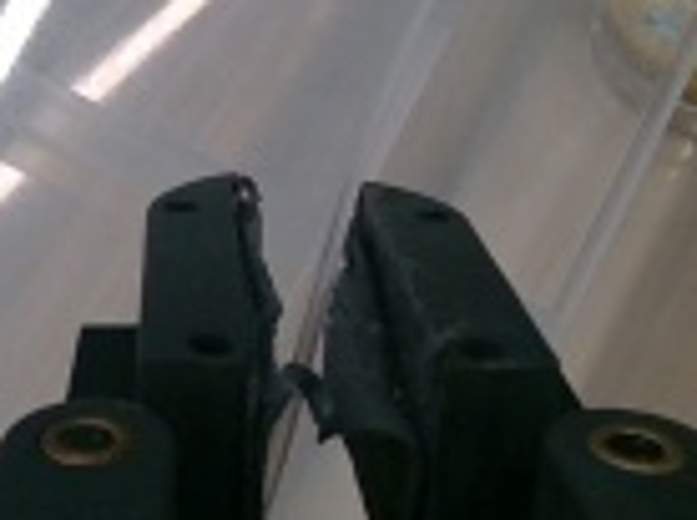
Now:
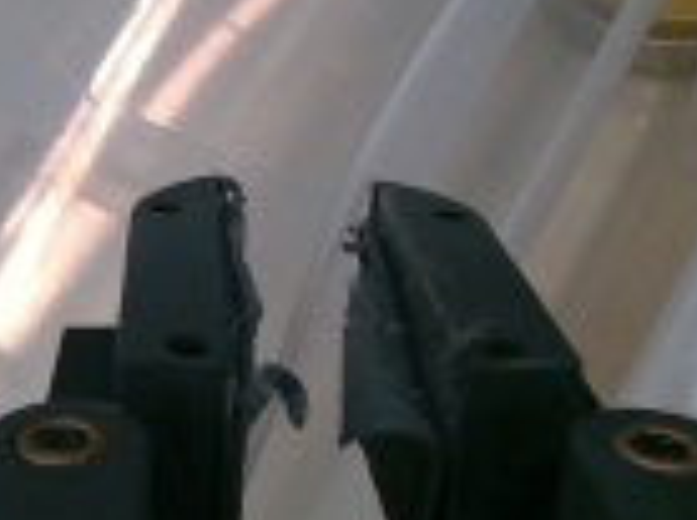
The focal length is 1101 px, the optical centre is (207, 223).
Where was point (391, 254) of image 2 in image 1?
on the gripper
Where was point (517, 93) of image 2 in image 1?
[577, 152]
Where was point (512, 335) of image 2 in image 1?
on the gripper
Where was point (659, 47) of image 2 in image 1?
out of view
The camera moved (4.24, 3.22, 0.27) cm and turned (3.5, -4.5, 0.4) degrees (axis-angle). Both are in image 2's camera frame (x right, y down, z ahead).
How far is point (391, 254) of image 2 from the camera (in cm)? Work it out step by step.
Match in image 1: it moves with the camera, so can't triangulate
Estimated depth ≈ 10.1 cm
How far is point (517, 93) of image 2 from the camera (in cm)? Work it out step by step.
Match in image 1: (577, 152)
Lens distortion: small
Corrected for the turn = (577, 152) rotated by (-3.5, 4.5, -0.4) degrees = (675, 215)
Disparity in x = 675 - 517 = 158 px
Pixels from centre = 675 - 207 = 468 px
Depth = (focal length * move right - pixels from centre * move ahead) / disparity = (1101 * 4.24 - 468 * 0.27) / 158 = (4668.24 - 126.36) / 158 = 4541.88 / 158 = 28.7 cm
